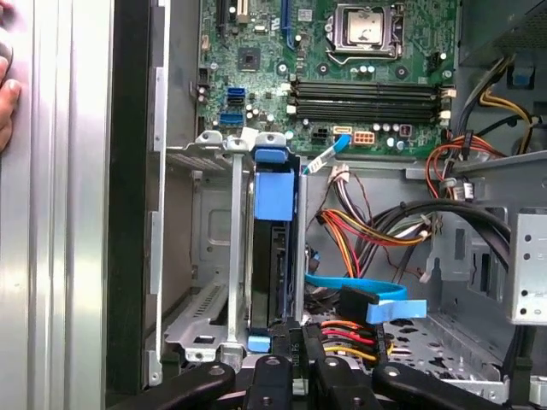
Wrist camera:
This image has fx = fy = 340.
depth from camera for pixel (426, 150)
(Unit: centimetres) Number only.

32.8

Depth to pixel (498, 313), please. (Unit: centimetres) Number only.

24.9

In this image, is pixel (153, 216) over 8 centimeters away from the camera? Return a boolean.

true

